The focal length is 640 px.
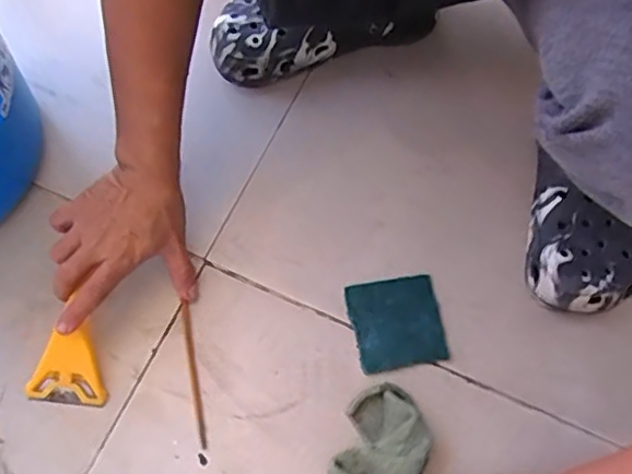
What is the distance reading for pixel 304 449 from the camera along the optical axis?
0.501m

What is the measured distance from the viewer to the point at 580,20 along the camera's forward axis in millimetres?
273

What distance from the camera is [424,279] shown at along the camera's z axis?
55.6cm

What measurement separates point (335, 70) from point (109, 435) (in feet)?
1.289

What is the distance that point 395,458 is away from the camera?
18.66 inches

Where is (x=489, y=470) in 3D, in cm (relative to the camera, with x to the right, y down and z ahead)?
(13.5, 18.2, 49.9)

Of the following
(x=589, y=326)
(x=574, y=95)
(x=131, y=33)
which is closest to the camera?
(x=574, y=95)

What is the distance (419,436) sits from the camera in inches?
19.00

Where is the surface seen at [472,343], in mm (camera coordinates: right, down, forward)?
(132, 89, 535)

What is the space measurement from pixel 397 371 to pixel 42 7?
0.517 meters

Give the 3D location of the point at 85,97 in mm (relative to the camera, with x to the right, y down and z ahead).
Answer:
(-228, -138, 632)

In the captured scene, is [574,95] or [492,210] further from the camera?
[492,210]

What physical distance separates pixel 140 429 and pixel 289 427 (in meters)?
0.117

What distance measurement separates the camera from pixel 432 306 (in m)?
0.544

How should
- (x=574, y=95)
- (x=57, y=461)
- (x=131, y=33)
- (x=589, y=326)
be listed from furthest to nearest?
(x=589, y=326)
(x=57, y=461)
(x=131, y=33)
(x=574, y=95)

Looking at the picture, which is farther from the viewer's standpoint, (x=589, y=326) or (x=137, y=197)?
(x=589, y=326)

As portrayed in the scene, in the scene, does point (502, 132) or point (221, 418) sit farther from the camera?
point (502, 132)

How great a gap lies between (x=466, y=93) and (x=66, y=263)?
39.4 cm

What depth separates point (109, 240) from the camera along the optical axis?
19.66 inches

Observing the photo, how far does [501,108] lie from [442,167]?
0.271 feet

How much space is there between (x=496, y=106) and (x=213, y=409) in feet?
1.235

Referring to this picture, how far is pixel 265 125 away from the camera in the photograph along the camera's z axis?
2.014ft

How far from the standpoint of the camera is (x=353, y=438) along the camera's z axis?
1.655 feet
